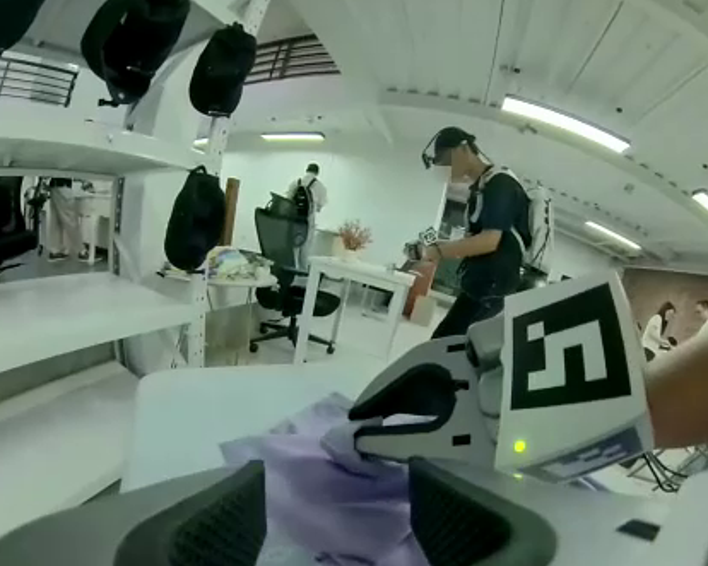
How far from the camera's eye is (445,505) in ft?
0.188

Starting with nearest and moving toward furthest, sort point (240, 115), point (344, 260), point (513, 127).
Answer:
point (344, 260) → point (513, 127) → point (240, 115)

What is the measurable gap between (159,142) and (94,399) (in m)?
0.922

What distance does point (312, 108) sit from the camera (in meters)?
3.795

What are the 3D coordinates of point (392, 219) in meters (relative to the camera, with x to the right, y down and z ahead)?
(0.636, -1.057, 4.333)

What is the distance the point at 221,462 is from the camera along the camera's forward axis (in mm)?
179

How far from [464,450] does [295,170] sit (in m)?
5.130

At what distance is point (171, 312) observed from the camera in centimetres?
62.4

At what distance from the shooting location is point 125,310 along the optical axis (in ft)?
1.752

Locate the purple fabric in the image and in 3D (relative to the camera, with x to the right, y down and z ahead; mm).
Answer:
(348, 536), at (-1, 183, 132)

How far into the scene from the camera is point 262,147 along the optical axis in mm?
4710

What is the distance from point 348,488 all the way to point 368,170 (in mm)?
4691

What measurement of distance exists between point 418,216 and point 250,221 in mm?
3069

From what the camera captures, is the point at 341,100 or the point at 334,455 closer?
the point at 334,455

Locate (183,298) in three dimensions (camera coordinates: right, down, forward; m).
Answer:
(-0.526, 0.030, 0.707)

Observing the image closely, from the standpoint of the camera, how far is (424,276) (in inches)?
161.41

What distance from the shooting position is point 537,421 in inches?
3.21

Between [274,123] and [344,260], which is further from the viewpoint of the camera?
[274,123]
